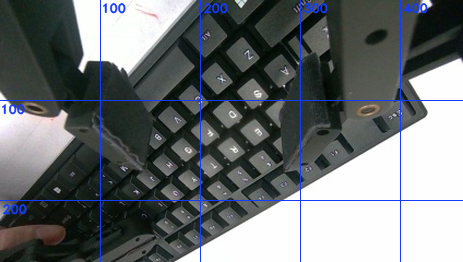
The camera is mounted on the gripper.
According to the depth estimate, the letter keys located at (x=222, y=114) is fourteen centimetres from the camera.
